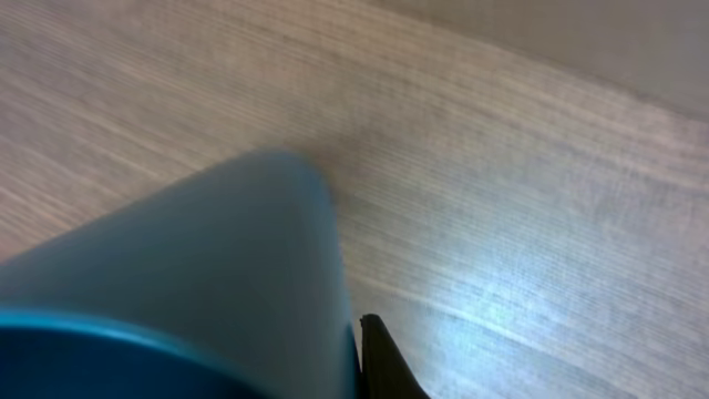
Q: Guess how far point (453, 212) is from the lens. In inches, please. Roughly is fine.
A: 9 inches.
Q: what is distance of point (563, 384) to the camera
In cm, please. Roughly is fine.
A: 20 centimeters.
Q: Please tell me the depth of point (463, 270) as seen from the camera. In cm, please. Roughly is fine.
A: 22 centimeters.
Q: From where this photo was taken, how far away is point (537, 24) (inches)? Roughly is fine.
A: 8 inches.
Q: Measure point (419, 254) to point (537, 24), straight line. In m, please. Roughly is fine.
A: 0.16 meters.
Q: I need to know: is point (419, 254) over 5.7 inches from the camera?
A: Yes.
